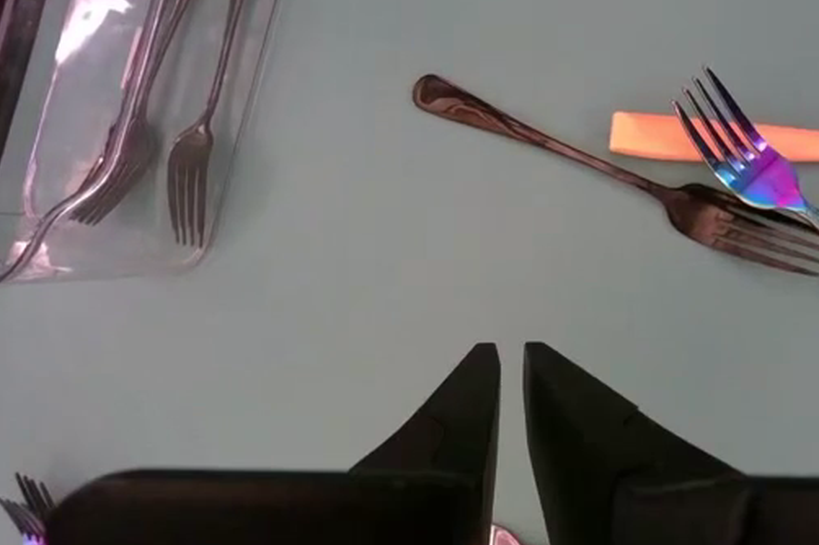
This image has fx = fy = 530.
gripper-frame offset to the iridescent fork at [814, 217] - 14.1 cm right / 0.1 cm up / 12.1 cm forward
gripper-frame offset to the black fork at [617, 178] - 6.6 cm right / 1.0 cm up / 15.9 cm forward
